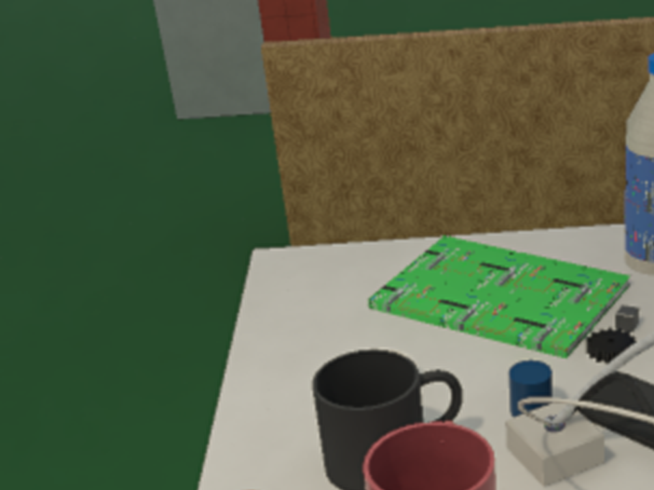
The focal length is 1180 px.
Find the depth of the gear at 607,344.
Options: 150 centimeters | 104 centimeters
104 centimeters
which of the spot at 389,406 and the book at 501,294 does the camera see from farther away
Options: the spot at 389,406 | the book at 501,294
the book at 501,294
Check the photo: how much farther is the spot at 404,242 than the spot at 525,426?
Options: 37 centimeters | 68 centimeters
37 centimeters
The spot at 143,467 closer than the spot at 344,443?
Options: No | Yes
No
Straight-line distance, the gear at 607,344 to the spot at 389,406?
Options: 7 centimeters | 14 centimeters | 27 centimeters
27 centimeters
What's the distance from my viewpoint to the spot at 257,268?
Options: 127 centimeters | 60 centimeters
127 centimeters
Give me the direct distance from the book at 501,294 to the spot at 525,426.
Options: 14 centimeters | 25 centimeters | 8 centimeters | 43 centimeters
25 centimeters
Can you tell how far the spot at 316,106 is from the camera?
Options: 262 centimeters | 430 centimeters | 160 centimeters | 98 centimeters
160 centimeters
